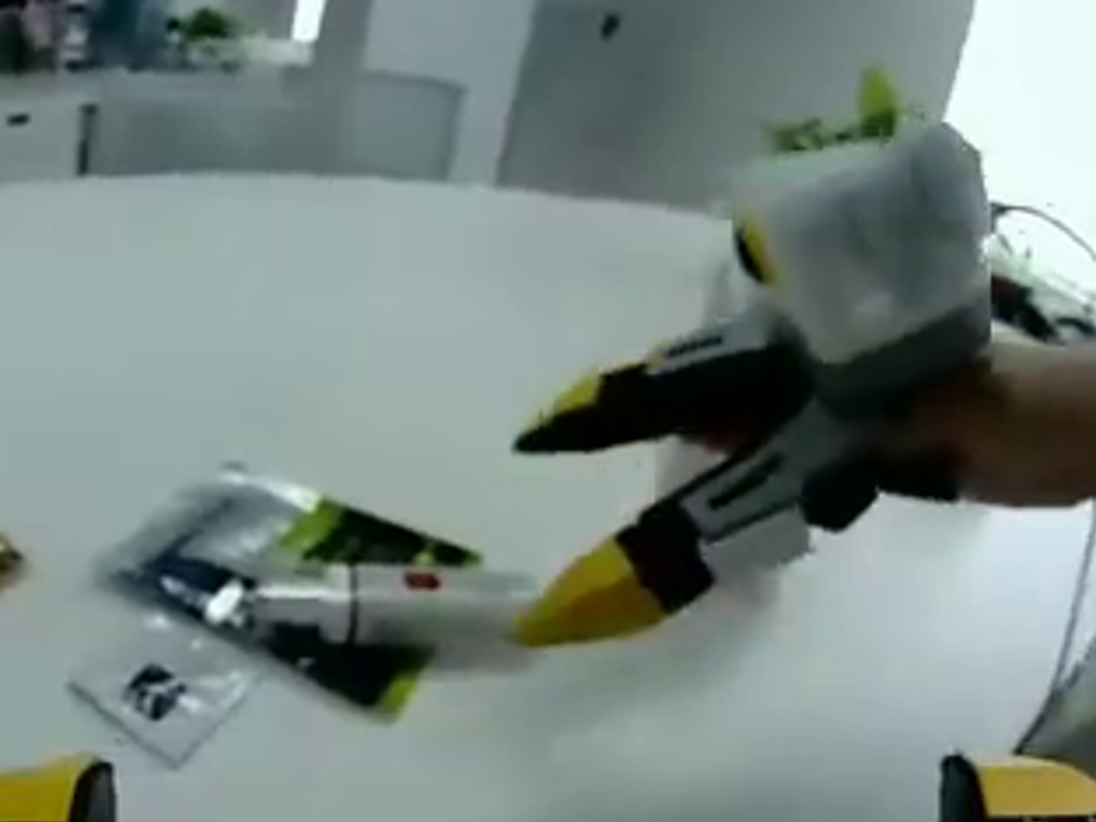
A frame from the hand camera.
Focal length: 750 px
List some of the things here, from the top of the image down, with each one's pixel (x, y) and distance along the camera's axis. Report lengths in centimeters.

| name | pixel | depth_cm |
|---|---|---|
| green plant | [204, 22] | 453.9 |
| green plant | [880, 110] | 92.6 |
| small white packet | [169, 690] | 26.5 |

